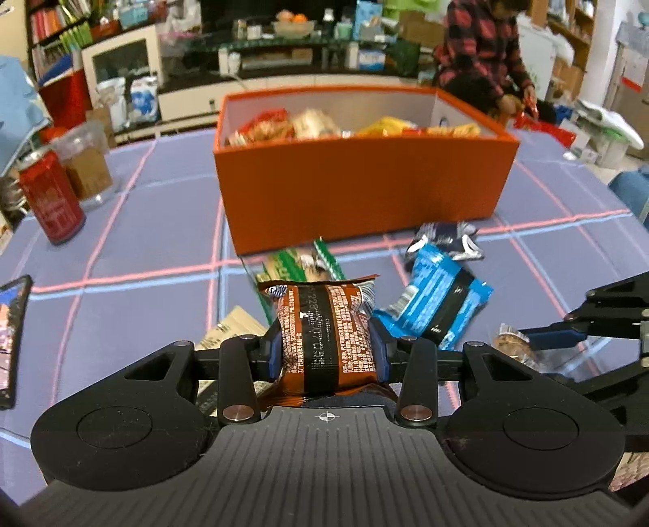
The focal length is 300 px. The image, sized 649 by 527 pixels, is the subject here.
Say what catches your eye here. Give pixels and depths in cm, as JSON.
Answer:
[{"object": "orange box", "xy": [357, 191], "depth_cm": 24.6}, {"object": "brown packet", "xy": [325, 337], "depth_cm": 12.4}]

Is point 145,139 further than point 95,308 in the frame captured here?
Yes

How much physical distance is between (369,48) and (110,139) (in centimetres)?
145.0

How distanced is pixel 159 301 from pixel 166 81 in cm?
162.5

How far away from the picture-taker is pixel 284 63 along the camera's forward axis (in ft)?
4.37

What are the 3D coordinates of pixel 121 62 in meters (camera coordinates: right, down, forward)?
(-1.150, -1.049, 1.100)

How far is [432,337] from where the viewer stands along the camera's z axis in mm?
187

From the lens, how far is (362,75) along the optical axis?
1.36 meters

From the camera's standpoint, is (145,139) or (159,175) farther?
(145,139)

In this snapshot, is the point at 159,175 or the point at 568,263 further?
the point at 159,175

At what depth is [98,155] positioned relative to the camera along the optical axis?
11.46 inches

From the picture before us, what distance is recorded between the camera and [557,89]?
1.68 m

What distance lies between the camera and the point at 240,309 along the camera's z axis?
0.21 metres

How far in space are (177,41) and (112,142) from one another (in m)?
0.63

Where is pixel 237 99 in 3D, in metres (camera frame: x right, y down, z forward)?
(-0.111, -0.182, 0.312)

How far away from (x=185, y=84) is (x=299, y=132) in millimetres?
1456

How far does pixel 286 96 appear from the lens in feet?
1.06

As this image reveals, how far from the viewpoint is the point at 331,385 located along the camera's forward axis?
0.383 feet
